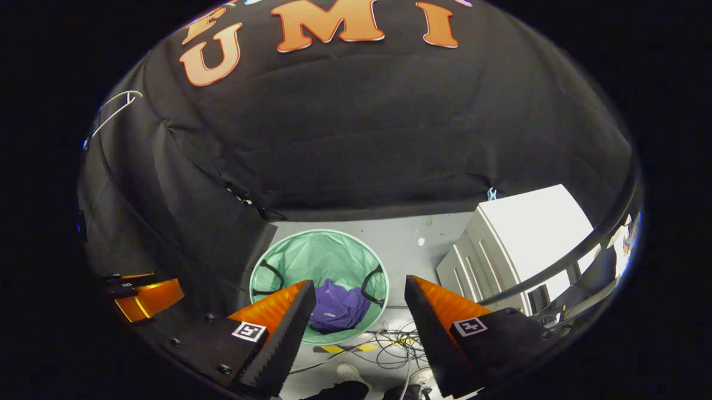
Input: How far back from the lens is the surface at (276, 74)? Roughly is fine.
Output: 51 cm.
Input: How far into the scene is the surface at (464, 245), counting from the camera? Roughly is fine.
Output: Somewhere near 56 cm.
Input: I'd like the distance from the camera to the surface at (387, 88). Roughly is fine.
Output: Roughly 60 cm from the viewpoint.
Input: Could you estimate how far the surface at (350, 126) is from the camera? Roughly is fine.
Output: 73 cm from the camera.
Input: From the camera, how far is the surface at (254, 90)? Roughly is fine.
Output: About 55 cm.
Input: At what distance from the camera does the surface at (261, 86) appear? Roughly is fine.
Output: 54 cm.
Input: If I'm looking through this camera, how far away is the surface at (451, 211)? Roughly is fine.
Output: Maybe 114 cm.
